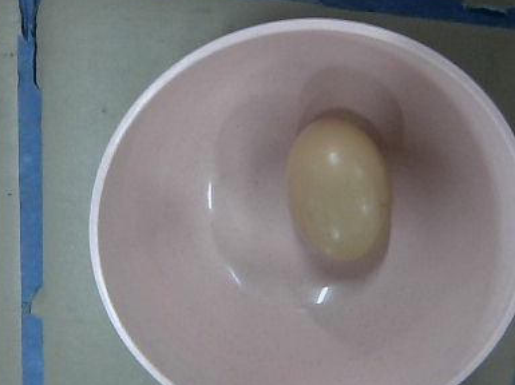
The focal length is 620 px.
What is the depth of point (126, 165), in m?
0.207
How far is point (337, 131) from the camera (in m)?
0.228
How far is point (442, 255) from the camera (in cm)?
23.9
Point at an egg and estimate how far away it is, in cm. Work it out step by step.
Location: (337, 178)
Edge pixels: (334, 117), (343, 261)
Size in pixels = √((343 - 334)² + (261 - 117)²) = 144 px
Actual size ≈ 5.5 cm
Depth = focal length · actual size / size in pixels = 620 · 5.5 / 144 = 23.7 cm
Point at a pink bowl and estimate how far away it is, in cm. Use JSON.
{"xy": [284, 344], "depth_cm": 25.1}
